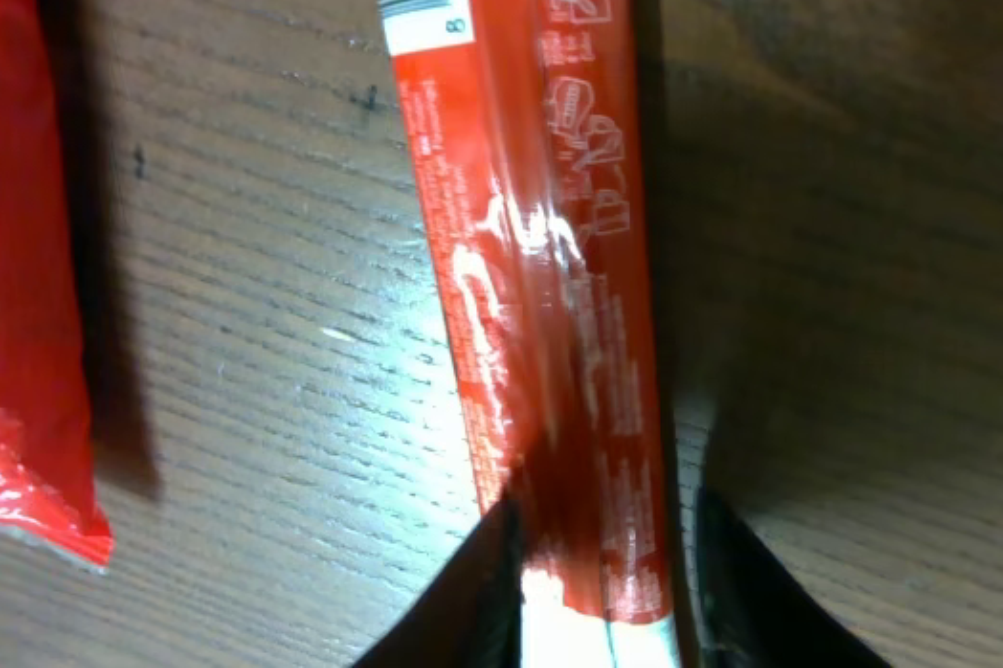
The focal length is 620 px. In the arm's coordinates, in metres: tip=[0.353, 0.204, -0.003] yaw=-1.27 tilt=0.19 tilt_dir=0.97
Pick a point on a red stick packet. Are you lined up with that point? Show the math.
Red stick packet: at (559, 267)
Where the gripper would land: (592, 548)
Offset right in the image ≈ -0.003 m
Offset up in the image ≈ 0.045 m
Image right, in the arm's axes = (cos(yaw), sin(yaw)) = (cos(-1.27), sin(-1.27)) = (0.296, -0.955)
Image up, in the arm's axes = (-sin(yaw), cos(yaw)) = (0.955, 0.296)
Move = offset right × image right + offset up × image up = -0.003 × (0.296, -0.955) + 0.045 × (0.955, 0.296) = (0.042, 0.016) m
Target = tip + move = (0.353, 0.204) + (0.042, 0.016) = (0.395, 0.220) m
Length of the move = √(0.042² + 0.016²) = 0.045 m
Lined up (within 0.02 m)? 0.045 ≥ 0.02, so no
